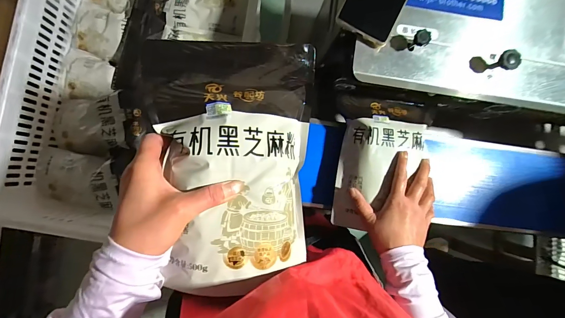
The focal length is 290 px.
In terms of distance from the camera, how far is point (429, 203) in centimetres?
44.1

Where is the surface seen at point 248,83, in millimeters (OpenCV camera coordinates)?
(-36, -80, 313)

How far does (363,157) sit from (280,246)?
0.217 m

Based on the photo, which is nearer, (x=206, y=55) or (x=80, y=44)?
(x=206, y=55)

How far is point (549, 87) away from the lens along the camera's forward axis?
42.5cm

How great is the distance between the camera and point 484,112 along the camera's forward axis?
20.07 inches

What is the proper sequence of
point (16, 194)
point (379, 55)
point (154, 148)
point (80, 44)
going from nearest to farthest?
point (154, 148), point (379, 55), point (16, 194), point (80, 44)

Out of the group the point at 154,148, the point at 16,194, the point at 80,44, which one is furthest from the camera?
the point at 80,44

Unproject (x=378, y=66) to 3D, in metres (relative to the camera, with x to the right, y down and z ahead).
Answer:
(0.131, -0.126, 0.399)

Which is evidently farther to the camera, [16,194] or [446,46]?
[16,194]

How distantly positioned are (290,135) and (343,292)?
6.78 inches

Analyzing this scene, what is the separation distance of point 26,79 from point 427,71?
70.5cm

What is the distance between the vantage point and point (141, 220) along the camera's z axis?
23.3cm

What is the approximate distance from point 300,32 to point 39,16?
51.1 centimetres

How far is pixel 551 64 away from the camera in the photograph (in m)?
0.431

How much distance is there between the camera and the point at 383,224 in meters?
0.408

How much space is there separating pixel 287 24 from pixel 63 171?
57.2 centimetres

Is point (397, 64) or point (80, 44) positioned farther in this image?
point (80, 44)

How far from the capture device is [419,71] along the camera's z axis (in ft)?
1.323

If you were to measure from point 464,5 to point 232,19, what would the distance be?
0.430 meters

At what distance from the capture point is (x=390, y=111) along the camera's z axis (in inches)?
18.52

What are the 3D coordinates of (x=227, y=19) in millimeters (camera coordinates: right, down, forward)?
(-118, -297, 626)

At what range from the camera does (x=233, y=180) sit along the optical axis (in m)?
0.273
